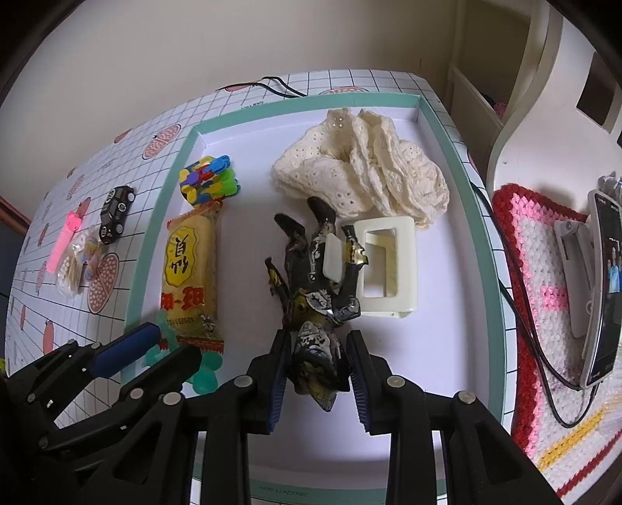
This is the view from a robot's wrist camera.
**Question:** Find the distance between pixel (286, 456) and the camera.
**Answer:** Approximately 11.9 centimetres.

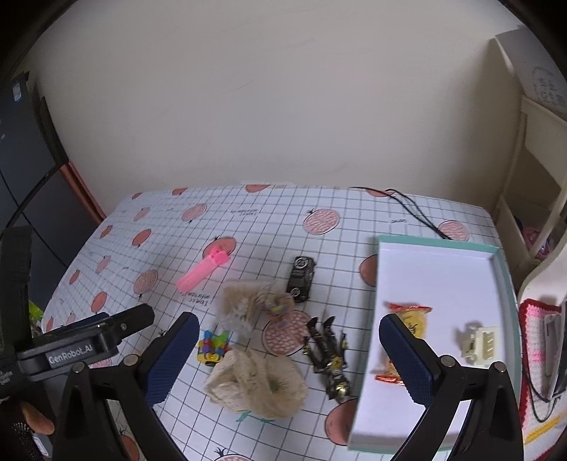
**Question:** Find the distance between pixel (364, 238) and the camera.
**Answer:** Approximately 34.8 centimetres.

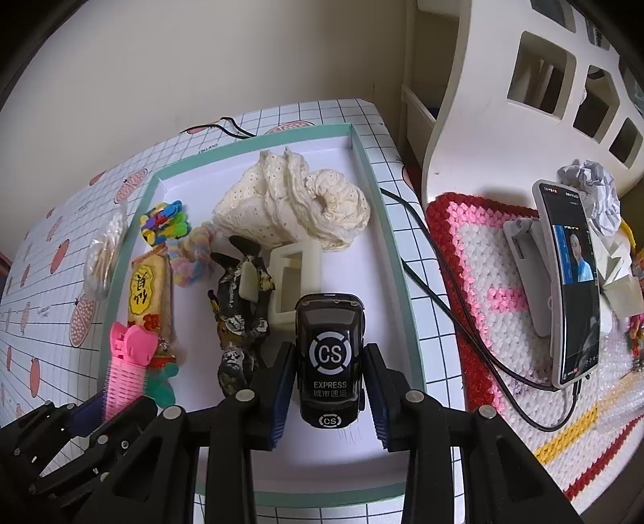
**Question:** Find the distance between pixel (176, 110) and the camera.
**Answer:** Approximately 31.7 centimetres.

